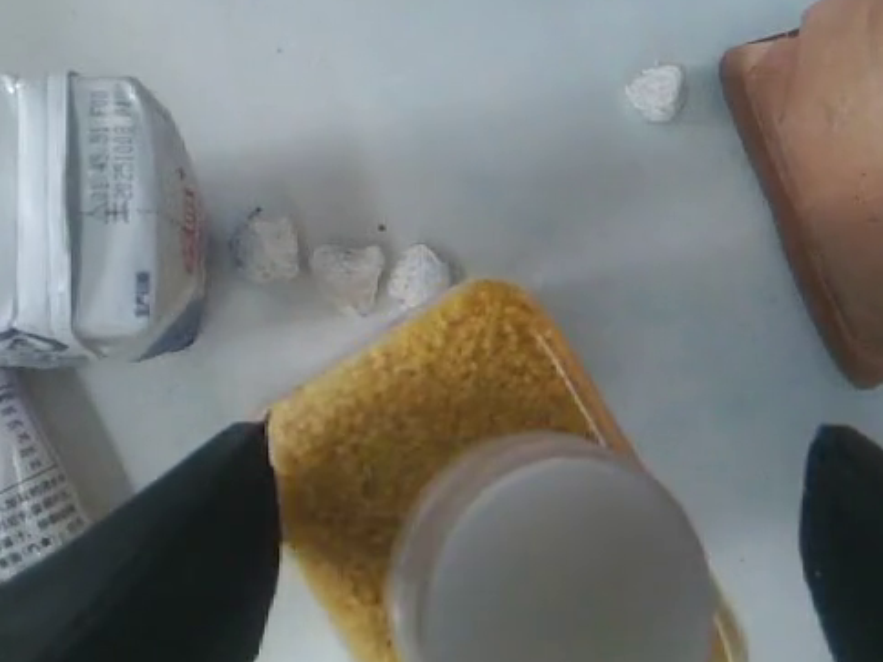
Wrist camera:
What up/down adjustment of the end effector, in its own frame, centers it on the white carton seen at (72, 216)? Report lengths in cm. 2.5cm up
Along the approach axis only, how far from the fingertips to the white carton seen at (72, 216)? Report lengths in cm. 3.9cm
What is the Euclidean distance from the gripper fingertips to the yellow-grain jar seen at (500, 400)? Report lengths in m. 0.016m
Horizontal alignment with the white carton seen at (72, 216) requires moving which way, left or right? Left
